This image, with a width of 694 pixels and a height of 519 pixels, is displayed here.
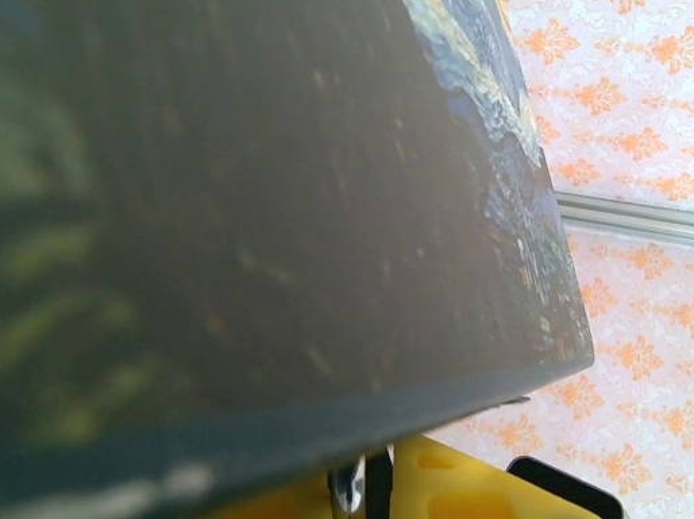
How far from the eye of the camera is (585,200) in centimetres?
75.7

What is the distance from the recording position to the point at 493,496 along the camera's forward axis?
0.070 m

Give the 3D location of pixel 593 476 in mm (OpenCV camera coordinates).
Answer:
(298, 263, 629)

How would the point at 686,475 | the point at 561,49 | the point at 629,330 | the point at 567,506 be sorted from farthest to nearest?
the point at 629,330 → the point at 686,475 → the point at 561,49 → the point at 567,506

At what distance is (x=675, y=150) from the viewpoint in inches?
25.02

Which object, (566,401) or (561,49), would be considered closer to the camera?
(561,49)

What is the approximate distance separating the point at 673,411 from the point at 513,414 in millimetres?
191

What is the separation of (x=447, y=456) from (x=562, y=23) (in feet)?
1.860

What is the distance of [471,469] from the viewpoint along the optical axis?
0.076 meters

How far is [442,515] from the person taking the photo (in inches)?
2.74

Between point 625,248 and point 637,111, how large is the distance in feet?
0.720

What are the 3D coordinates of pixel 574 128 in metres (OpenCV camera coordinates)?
(0.285, -0.164, 0.660)

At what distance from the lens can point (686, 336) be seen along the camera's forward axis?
2.218ft

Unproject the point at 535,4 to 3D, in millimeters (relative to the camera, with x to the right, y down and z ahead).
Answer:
(188, -254, 526)

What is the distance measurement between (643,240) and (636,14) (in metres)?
0.350

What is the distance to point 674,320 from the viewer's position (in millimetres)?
688

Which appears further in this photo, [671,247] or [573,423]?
[671,247]

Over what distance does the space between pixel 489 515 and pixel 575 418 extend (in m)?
0.671

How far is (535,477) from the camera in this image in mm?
187

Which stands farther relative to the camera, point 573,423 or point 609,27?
point 573,423

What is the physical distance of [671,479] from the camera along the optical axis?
0.610 meters

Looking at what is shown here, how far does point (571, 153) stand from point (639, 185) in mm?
106

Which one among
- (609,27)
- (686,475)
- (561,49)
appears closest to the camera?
(609,27)
